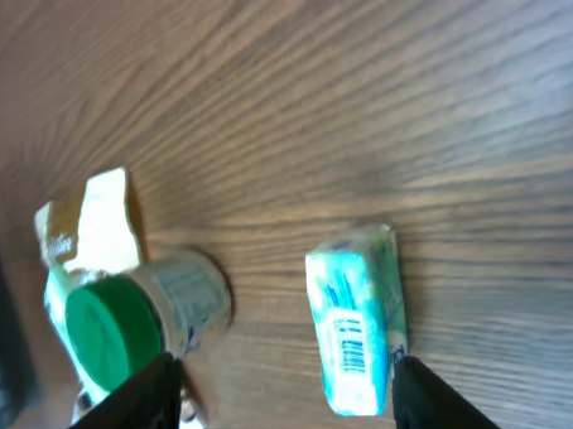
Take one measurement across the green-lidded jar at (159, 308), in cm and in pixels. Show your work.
True span ≈ 10.2 cm
Edges: (73, 350), (223, 278)
Span in pixels = sqrt((223 - 73)^2 + (350 - 278)^2) = 166 px
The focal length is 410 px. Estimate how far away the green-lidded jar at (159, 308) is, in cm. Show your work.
Depth = focal length * true span / span in pixels = 410 * 10.2 / 166 = 25.2 cm
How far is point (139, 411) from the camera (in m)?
0.071
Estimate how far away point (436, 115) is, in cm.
17.9
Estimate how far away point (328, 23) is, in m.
0.198
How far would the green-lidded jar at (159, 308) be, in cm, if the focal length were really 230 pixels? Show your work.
Depth = focal length * true span / span in pixels = 230 * 10.2 / 166 = 14.1 cm
